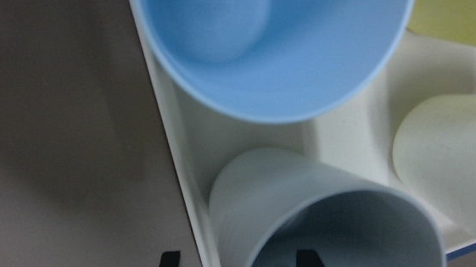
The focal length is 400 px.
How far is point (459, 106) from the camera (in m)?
0.192
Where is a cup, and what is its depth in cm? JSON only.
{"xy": [291, 198], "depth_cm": 14.0}
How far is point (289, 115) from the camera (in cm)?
12.2
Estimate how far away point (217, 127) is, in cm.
19.9
